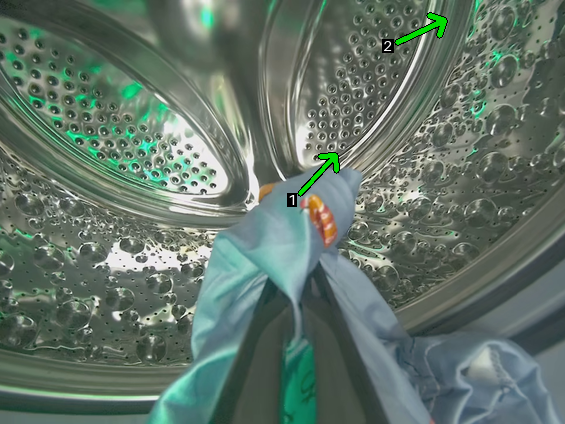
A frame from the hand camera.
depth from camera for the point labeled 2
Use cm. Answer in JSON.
{"answer_cm": 26.8}

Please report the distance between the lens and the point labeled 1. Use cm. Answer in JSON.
{"answer_cm": 34.7}

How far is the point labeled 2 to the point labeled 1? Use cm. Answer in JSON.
{"answer_cm": 16.4}

